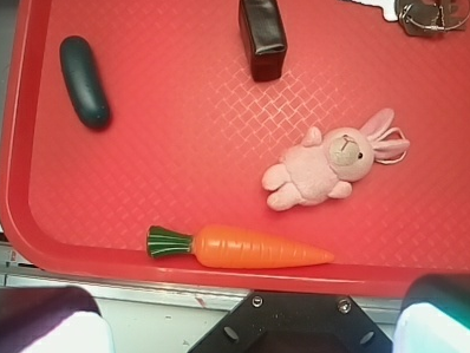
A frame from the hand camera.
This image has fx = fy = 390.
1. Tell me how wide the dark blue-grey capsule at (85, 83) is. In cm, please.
2.3 centimeters
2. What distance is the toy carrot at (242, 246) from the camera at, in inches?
9.9 inches
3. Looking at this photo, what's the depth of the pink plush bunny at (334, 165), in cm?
24.9 centimeters
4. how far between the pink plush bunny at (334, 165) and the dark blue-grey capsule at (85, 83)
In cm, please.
18.1 centimeters
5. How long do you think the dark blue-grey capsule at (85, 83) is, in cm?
7.1 centimeters
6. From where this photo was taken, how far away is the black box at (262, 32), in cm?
25.1 centimeters
